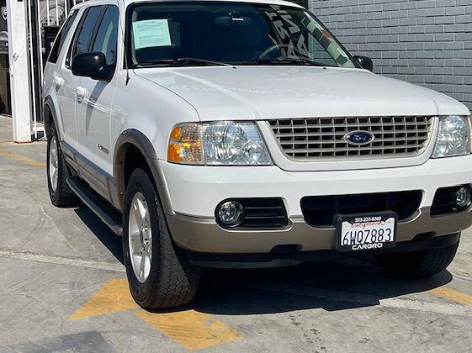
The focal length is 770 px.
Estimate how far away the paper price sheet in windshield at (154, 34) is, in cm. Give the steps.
Edges: (132, 35), (169, 31)
Real size ~ 25.3 cm
Size in the image = sqrt((169 - 132)**2 + (35 - 31)**2) = 37 px
Depth = focal length * real size / size in the image = 770 * 25.3 / 37 = 526.5 cm
